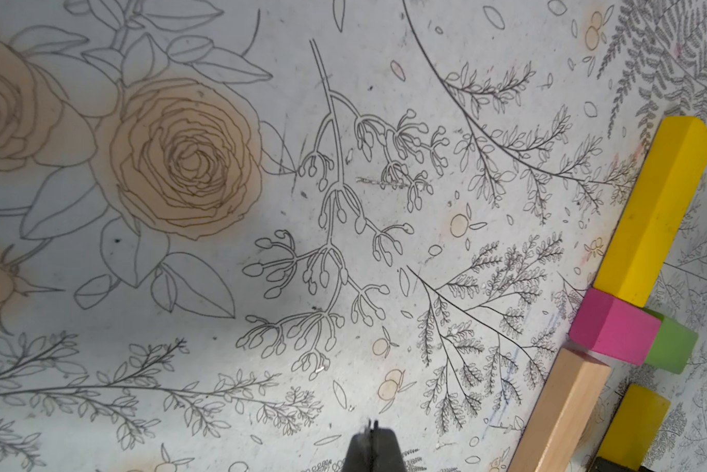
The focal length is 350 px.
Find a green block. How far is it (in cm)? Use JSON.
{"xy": [676, 339], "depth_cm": 23.9}
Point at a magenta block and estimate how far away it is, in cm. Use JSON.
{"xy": [614, 329], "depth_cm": 19.1}
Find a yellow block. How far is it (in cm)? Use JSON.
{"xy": [683, 146], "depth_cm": 17.6}
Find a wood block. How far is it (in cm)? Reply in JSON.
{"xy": [576, 378], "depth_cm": 19.3}
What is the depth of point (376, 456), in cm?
8.0
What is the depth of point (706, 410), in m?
0.357
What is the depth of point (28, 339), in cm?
8.8
